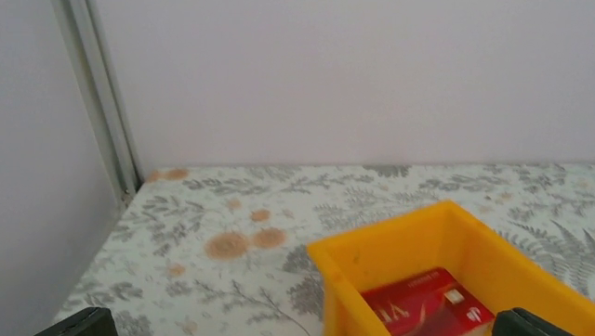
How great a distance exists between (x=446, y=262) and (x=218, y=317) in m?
0.180

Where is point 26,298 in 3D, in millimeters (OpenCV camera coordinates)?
(-232, 112, 336)

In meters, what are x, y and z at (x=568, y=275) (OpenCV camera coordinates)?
(0.228, 0.090, 0.332)

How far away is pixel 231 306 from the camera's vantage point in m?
0.315

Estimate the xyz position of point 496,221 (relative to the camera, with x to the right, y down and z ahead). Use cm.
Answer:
(20.0, 5.4, 39.9)

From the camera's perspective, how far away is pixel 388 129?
1.592 ft

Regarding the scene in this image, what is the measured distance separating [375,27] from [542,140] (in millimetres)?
249

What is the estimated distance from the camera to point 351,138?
492mm

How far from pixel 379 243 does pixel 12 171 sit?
0.989ft

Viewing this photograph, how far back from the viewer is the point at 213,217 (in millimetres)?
420

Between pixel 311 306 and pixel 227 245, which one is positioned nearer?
pixel 311 306

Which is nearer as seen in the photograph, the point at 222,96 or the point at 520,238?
the point at 520,238

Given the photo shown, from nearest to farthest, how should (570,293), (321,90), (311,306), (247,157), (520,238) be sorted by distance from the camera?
(570,293) < (311,306) < (520,238) < (321,90) < (247,157)

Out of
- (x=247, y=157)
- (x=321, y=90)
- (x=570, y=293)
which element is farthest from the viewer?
(x=247, y=157)

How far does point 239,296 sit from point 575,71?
428 millimetres

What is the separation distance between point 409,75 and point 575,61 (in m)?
0.177

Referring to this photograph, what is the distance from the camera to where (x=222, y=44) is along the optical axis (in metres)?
0.441

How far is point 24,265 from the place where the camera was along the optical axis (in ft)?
1.101

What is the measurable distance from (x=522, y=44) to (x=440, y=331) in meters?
0.331

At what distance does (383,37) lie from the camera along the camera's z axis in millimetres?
432

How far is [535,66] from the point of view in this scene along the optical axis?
441 millimetres

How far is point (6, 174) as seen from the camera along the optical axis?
32.2 cm

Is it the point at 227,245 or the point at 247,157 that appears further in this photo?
the point at 247,157
